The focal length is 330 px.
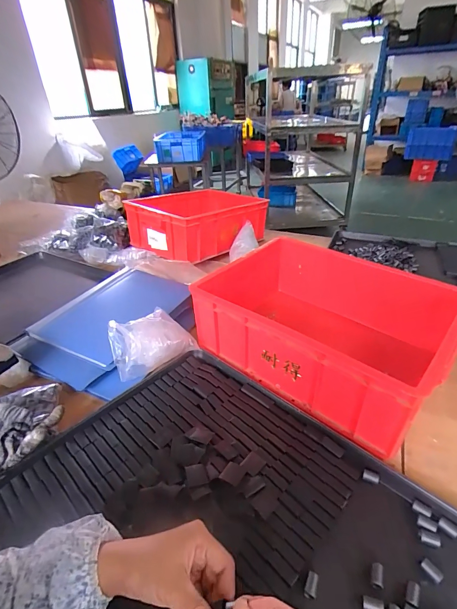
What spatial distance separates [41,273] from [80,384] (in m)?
0.595

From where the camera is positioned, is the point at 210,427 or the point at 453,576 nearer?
the point at 453,576

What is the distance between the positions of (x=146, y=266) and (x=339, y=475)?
706 millimetres

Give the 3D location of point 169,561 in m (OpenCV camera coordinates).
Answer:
(-0.056, 0.244, 0.315)

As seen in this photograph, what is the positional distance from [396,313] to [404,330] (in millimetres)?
39

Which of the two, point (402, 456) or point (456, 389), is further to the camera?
point (456, 389)

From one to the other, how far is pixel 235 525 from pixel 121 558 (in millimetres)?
135

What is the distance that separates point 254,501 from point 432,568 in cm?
20.0

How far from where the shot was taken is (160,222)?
3.114 ft

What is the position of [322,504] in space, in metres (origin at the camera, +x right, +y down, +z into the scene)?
(0.118, 0.250, 0.415)

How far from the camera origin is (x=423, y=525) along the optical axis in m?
0.396

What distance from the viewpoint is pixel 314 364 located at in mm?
493

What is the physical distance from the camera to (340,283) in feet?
2.400

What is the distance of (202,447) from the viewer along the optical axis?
1.549 feet

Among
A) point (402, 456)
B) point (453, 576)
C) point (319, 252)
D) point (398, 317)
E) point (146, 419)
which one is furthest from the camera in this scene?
point (319, 252)

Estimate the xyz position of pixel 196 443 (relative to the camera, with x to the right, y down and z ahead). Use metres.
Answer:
(-0.046, 0.201, 0.479)

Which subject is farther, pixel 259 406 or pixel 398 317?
pixel 398 317

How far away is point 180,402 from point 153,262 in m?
0.501

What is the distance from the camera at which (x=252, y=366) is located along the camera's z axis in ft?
1.993

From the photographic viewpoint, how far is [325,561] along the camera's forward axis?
36.7cm

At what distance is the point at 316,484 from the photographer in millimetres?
438

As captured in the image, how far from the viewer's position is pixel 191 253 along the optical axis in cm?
97.7

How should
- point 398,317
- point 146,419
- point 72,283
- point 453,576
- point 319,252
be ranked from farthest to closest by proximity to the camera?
point 72,283 > point 319,252 > point 398,317 > point 146,419 > point 453,576
